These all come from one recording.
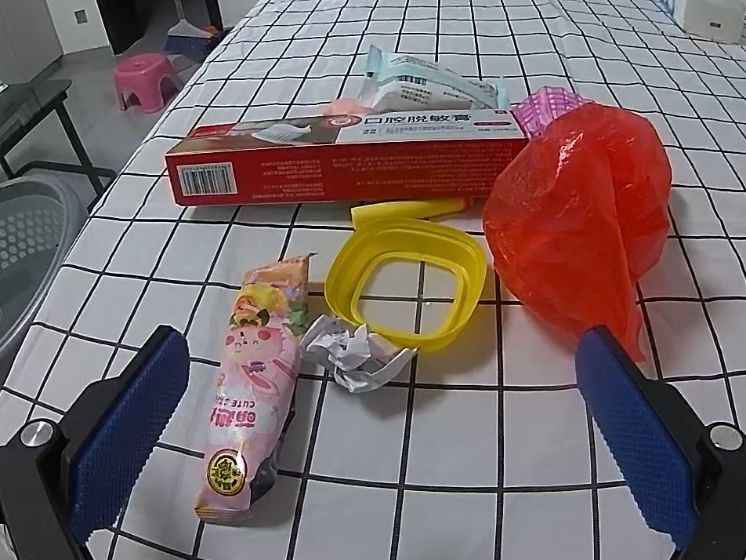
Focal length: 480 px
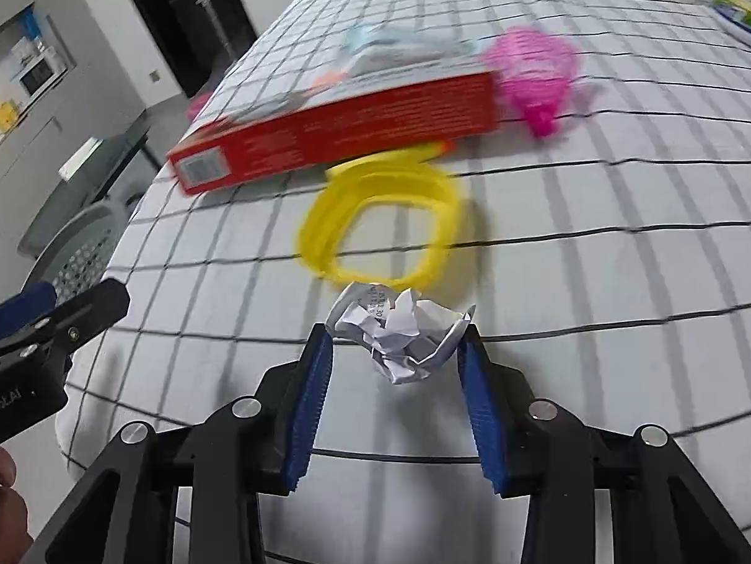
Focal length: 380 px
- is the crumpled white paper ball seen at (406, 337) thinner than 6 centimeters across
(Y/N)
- Y.
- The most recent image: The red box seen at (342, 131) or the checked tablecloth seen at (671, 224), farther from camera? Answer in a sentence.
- For the red box seen at (342, 131) versus the checked tablecloth seen at (671, 224), the deeper object is the red box.
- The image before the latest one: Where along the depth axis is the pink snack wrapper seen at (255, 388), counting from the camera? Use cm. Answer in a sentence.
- The camera is separated from the pink snack wrapper seen at (255, 388) by 18.5 centimeters.
